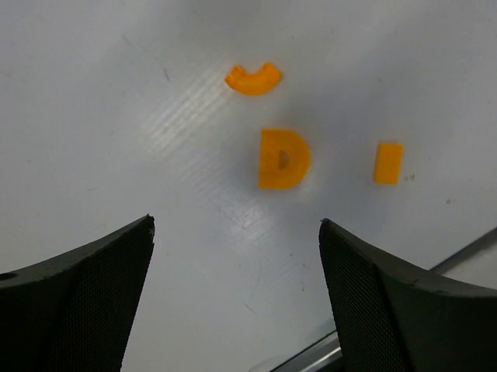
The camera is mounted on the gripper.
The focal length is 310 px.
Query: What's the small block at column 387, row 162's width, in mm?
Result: 19 mm or so.
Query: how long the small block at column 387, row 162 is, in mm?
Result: It's 33 mm long.
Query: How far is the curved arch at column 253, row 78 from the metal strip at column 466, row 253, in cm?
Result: roughly 23.5 cm
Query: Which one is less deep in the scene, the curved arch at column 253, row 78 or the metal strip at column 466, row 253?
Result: Pretty sure it's the curved arch.
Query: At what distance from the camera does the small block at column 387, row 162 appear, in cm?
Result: The camera is 23.7 cm from the small block at column 387, row 162.
